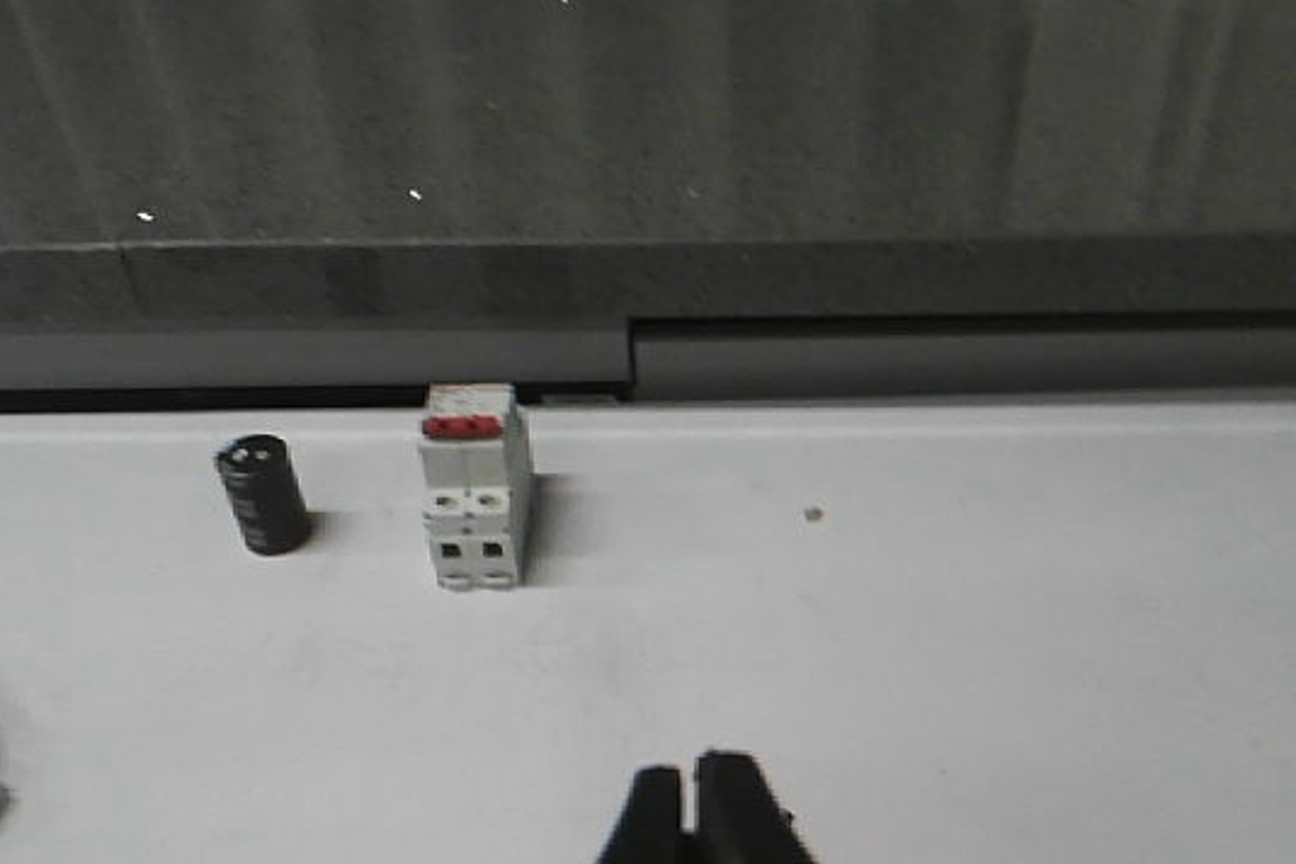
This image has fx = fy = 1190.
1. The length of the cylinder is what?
53 millimeters
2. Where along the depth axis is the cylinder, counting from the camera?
514 millimeters
